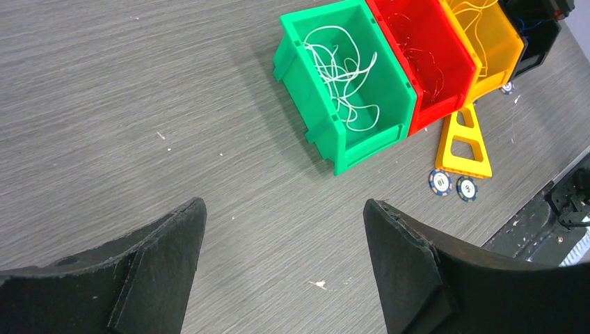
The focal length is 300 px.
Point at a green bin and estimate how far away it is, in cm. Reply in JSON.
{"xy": [394, 92], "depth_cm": 36.8}
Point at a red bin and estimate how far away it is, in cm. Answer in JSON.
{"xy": [433, 56], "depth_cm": 43.7}
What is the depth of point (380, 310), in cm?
36.6
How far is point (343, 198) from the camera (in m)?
0.383
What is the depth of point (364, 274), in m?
0.370
